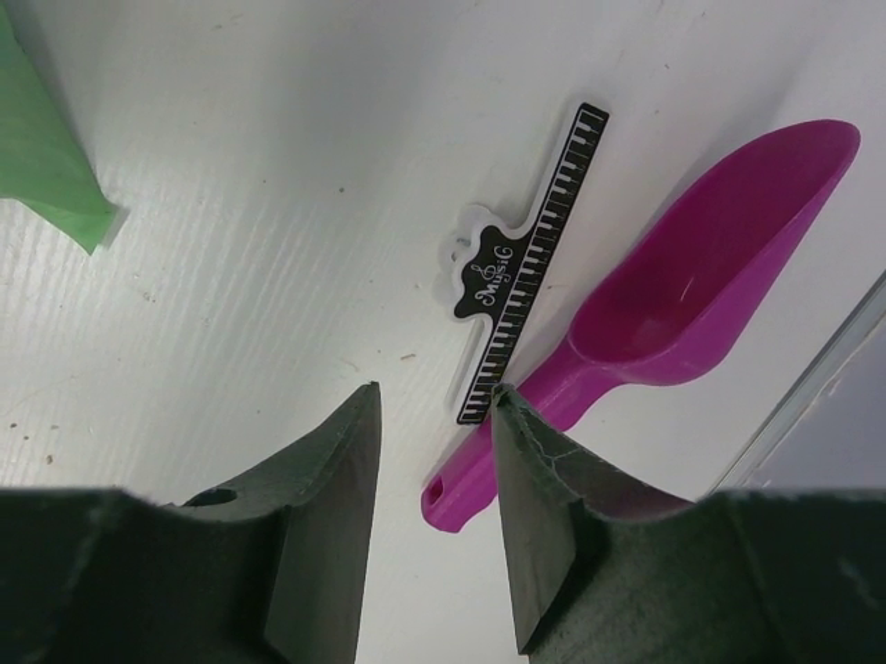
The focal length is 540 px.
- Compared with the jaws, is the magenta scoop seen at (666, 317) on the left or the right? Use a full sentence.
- Horizontally, the magenta scoop seen at (666, 317) is offset from the gripper to the right.
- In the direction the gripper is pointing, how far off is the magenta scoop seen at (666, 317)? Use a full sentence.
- Moving straight along its axis, the tool tip reaches the level of the magenta scoop seen at (666, 317) after 5.3 cm.
